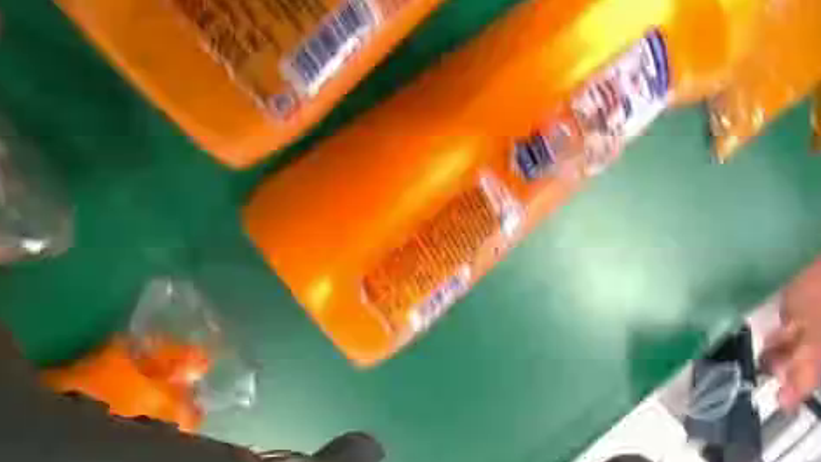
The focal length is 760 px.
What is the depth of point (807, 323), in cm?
85.1
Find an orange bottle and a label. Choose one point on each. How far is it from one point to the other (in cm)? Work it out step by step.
Orange bottle: at (382, 224), depth ≈ 28.8 cm
Label: at (583, 138), depth ≈ 30.4 cm
Gap in the image plane ≈ 8.7 cm
Depth gap = 30.4 − 28.8 = 1.6 cm
Distance = √(gap in the image plane² + depth gap²) = √(8.7² + 1.6²) = 8.8 cm
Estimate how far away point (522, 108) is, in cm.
29.1
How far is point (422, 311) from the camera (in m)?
0.314
